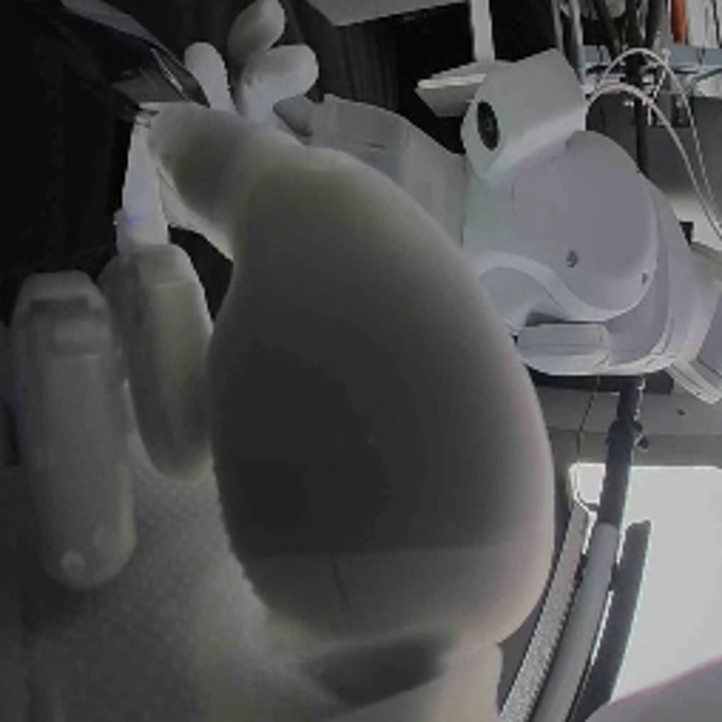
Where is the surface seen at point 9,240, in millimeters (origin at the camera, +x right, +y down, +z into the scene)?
(-485, -113, 366)

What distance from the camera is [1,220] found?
345mm

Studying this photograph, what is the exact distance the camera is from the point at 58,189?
42.4cm

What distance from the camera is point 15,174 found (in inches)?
13.72

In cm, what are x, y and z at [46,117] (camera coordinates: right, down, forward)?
(-45.0, -27.3, 37.2)

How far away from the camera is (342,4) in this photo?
0.512 metres

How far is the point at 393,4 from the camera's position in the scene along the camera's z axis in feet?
1.750

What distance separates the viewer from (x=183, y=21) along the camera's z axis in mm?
595

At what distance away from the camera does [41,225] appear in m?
0.412

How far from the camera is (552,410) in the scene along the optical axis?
9.263 feet

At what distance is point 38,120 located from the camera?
35.9 centimetres
